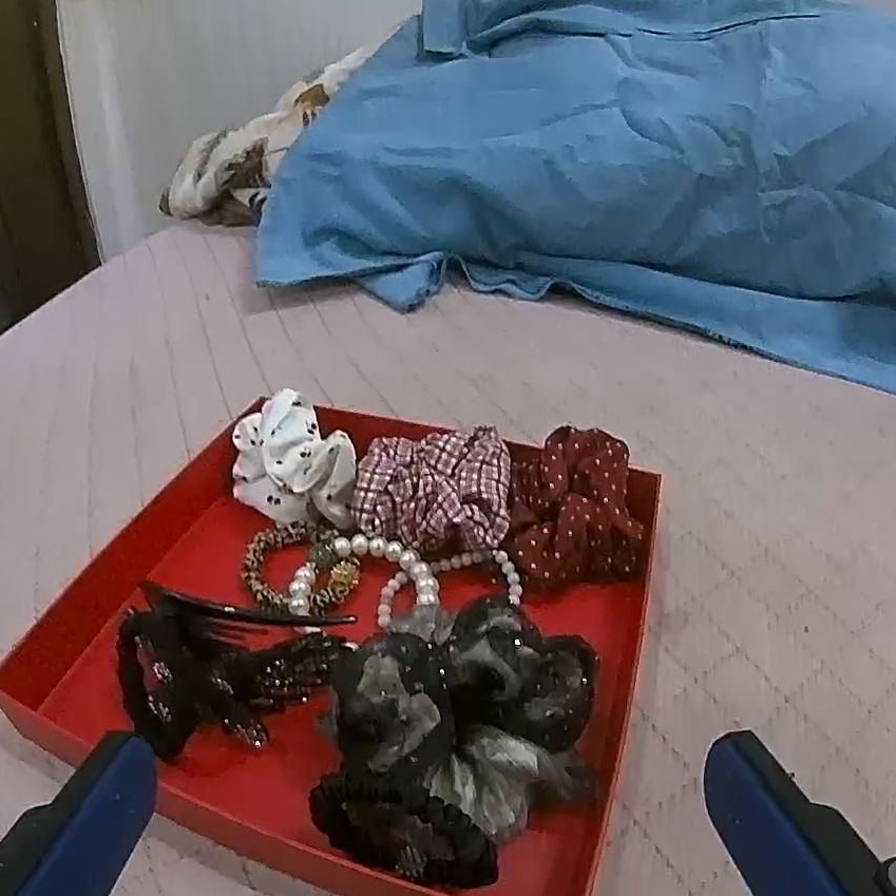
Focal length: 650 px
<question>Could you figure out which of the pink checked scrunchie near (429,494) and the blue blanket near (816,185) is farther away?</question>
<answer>the blue blanket</answer>
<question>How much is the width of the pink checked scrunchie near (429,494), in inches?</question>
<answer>2.9 in</answer>
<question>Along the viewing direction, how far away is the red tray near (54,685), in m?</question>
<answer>0.247 m</answer>
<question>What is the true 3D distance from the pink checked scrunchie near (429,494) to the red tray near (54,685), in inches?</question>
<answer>7.6 in</answer>
